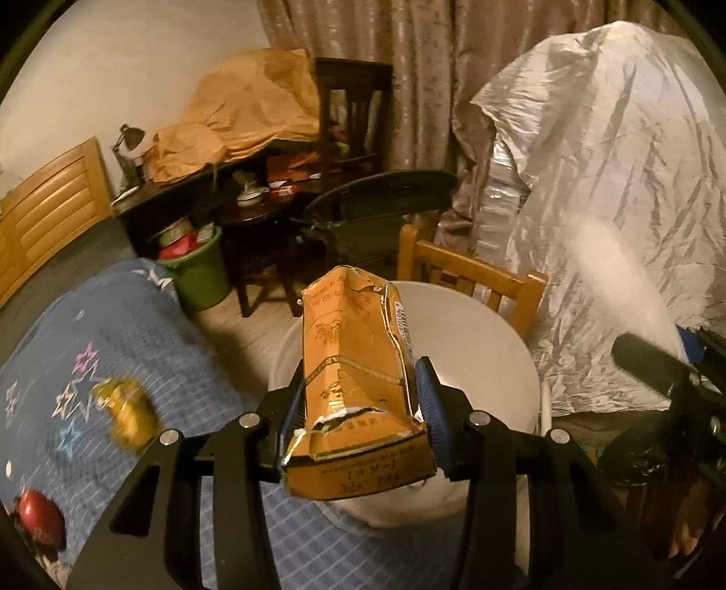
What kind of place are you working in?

I am indoors in a cluttered room that looks like a bedroom.

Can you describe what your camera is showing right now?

My black gripper is holding a crumpled orange package in a cluttered room, with a blue star-patterned bed cover, a round pale surface, chairs, a green bucket and a large silvery cover around it.

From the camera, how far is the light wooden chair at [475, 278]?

41.2 centimetres

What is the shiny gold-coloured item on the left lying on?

The blue star-patterned cover

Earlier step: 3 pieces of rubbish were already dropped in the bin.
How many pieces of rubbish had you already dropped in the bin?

3 pieces

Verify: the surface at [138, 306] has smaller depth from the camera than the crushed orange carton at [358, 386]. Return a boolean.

false

